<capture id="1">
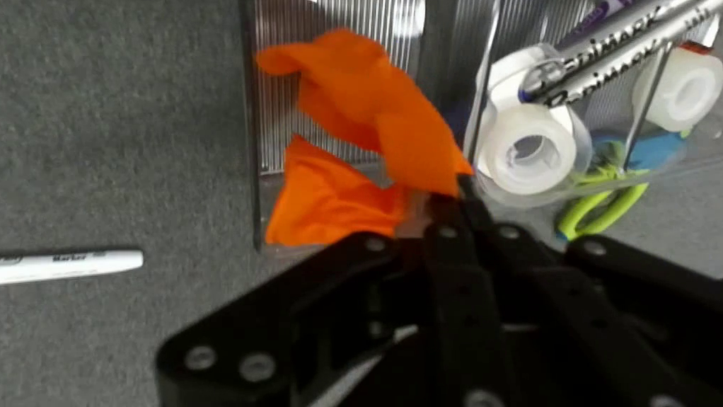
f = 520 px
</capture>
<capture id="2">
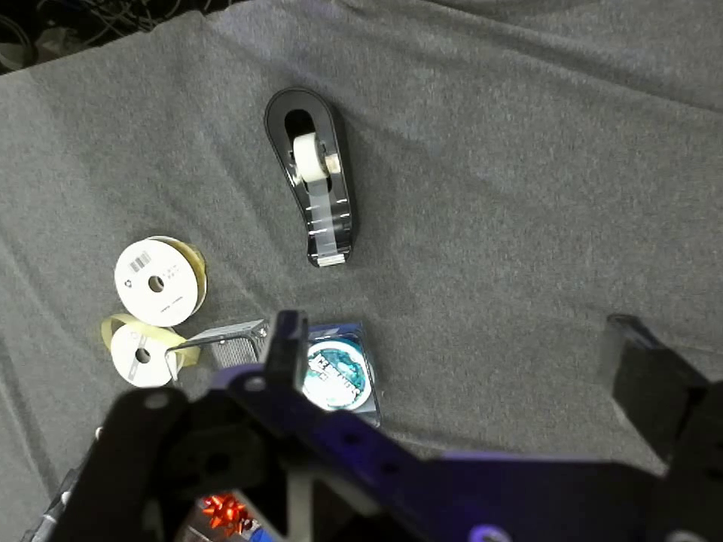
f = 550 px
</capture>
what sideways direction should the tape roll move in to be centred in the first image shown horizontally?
left
